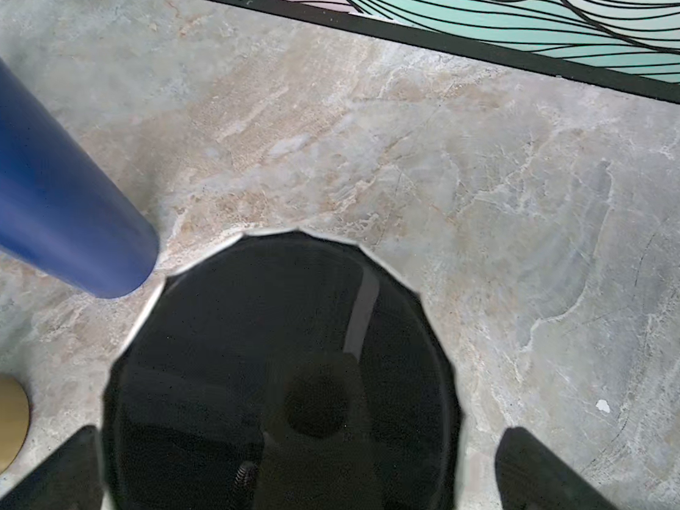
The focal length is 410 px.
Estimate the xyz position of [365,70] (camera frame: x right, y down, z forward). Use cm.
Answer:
(2.2, -16.0, 37.3)

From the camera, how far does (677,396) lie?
1.033ft

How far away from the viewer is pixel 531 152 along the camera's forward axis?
363mm

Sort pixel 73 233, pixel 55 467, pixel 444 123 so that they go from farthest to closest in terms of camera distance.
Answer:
pixel 444 123 → pixel 73 233 → pixel 55 467

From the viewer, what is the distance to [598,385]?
0.311 m

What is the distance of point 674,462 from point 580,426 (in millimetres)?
59

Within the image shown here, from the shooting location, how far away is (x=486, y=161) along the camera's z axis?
35.6 centimetres

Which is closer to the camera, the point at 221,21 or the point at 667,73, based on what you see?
the point at 221,21

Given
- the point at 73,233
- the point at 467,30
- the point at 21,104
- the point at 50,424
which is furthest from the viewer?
the point at 467,30

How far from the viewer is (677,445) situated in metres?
0.305

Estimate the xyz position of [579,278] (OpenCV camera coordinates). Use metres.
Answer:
(0.177, 0.015, 0.334)

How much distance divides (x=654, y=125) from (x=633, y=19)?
0.290 ft

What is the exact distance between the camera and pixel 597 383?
0.312 meters

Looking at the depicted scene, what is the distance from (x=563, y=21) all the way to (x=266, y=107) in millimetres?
283

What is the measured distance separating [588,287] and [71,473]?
346mm

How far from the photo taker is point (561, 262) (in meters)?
0.336

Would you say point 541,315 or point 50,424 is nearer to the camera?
point 50,424

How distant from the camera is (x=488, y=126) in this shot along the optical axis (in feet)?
1.204

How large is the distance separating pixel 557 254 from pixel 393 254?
12.6 centimetres

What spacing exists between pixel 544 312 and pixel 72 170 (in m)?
0.322

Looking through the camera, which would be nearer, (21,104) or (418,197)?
(21,104)

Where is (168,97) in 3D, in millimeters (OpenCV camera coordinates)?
(-154, -132, 344)

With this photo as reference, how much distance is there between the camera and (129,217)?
0.264 m
